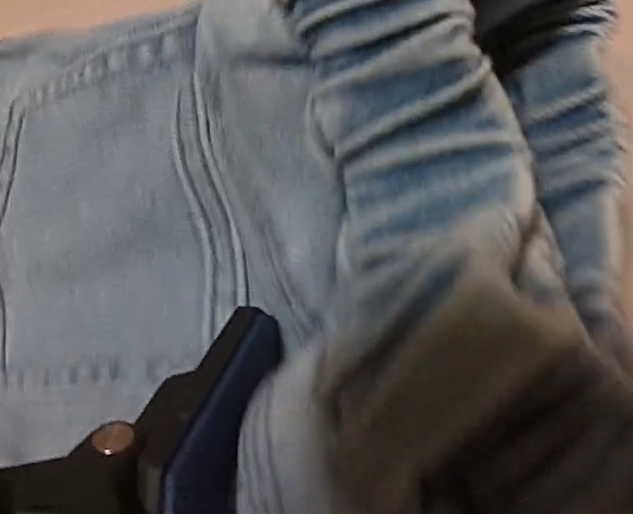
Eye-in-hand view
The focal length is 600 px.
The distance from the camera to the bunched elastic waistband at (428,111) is 0.082 m.
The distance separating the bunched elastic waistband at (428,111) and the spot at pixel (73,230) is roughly 0.118 m.
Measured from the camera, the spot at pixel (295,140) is 0.101 m away.
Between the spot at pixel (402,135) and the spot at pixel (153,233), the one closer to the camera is the spot at pixel (402,135).
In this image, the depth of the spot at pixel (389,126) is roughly 0.084 m.
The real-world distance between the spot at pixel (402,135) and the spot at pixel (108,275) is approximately 0.101 m.
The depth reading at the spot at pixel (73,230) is 0.162 m.
